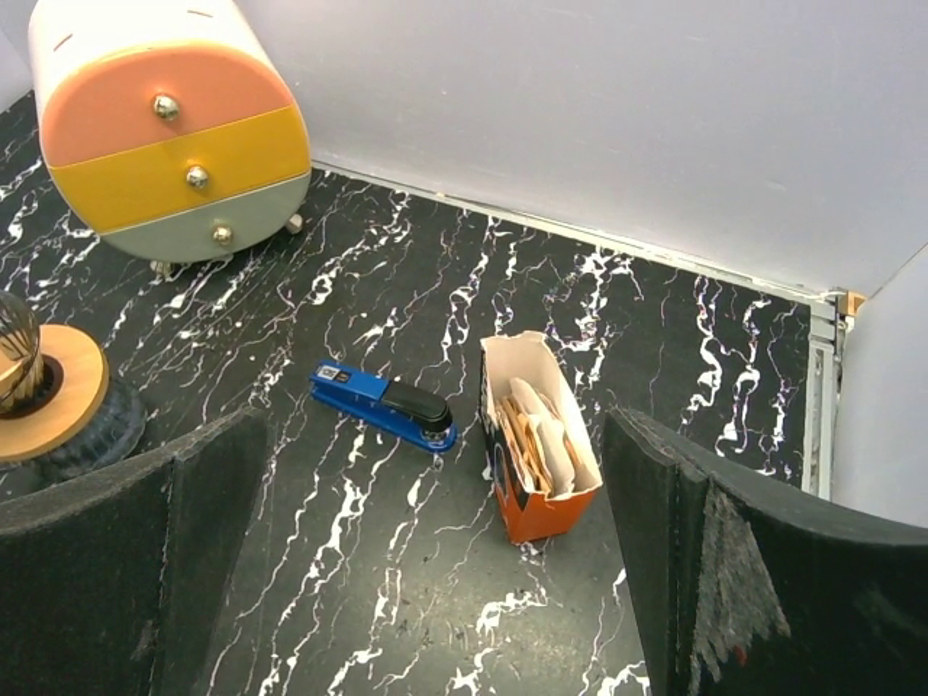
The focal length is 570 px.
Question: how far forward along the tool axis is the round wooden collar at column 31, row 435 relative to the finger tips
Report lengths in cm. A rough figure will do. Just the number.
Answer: 15

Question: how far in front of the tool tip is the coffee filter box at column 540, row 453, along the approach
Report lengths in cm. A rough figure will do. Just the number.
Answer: 13

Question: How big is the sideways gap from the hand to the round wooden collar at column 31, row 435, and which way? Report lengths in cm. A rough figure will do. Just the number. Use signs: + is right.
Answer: -32

